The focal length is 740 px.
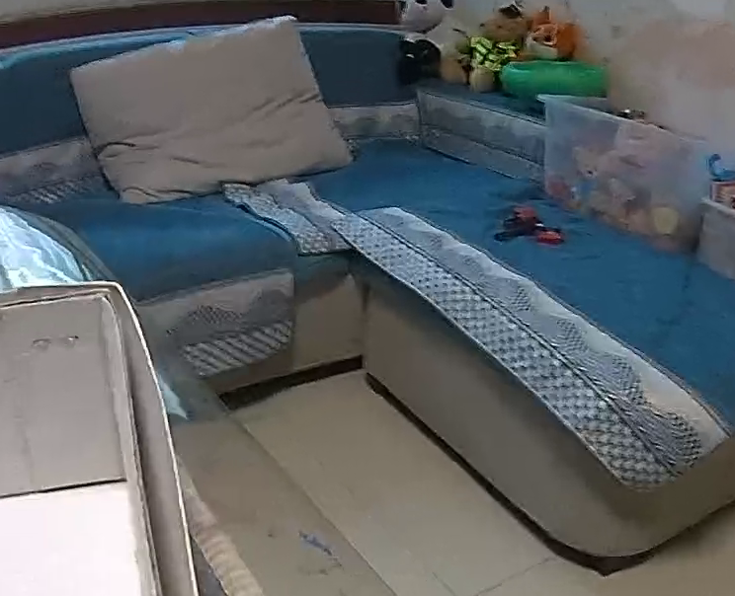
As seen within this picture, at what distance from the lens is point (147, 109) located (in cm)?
168.1

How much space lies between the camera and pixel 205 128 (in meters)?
1.717

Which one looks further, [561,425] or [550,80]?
[550,80]

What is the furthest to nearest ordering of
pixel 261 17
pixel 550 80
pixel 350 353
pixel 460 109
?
pixel 261 17
pixel 460 109
pixel 550 80
pixel 350 353

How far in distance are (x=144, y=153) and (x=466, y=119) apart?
32.84 inches

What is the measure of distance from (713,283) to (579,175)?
1.308 ft

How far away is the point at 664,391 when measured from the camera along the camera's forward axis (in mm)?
949

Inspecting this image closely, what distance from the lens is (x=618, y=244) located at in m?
1.400

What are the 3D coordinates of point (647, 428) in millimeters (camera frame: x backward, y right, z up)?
(-926, 378, -165)

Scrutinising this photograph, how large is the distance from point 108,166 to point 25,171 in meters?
0.208

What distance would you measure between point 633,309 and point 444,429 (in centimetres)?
41.5

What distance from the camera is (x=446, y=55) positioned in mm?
2080

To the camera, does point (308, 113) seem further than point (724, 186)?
Yes

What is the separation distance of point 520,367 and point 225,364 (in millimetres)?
580

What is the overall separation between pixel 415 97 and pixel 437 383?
111.4cm

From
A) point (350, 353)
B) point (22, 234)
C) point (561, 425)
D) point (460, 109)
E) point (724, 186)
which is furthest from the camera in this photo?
point (460, 109)

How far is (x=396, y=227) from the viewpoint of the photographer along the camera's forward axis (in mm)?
1423

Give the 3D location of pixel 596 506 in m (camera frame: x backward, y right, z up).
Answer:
(-1.042, 0.350, -0.308)

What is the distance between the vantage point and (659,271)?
4.204 feet

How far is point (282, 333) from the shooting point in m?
1.416

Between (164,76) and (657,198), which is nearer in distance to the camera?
(657,198)

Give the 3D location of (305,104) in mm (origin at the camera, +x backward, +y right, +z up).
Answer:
(-1843, -158, 506)

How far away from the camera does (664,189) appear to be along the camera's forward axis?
138.6 centimetres
